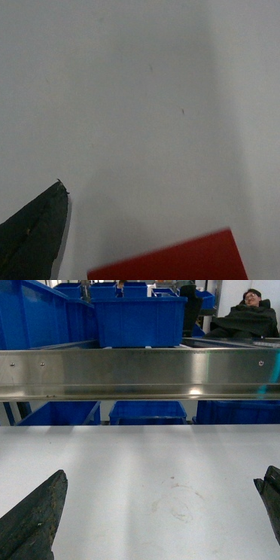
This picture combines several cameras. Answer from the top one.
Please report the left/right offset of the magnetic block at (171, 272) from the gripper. Something like 0.7 cm to the left.
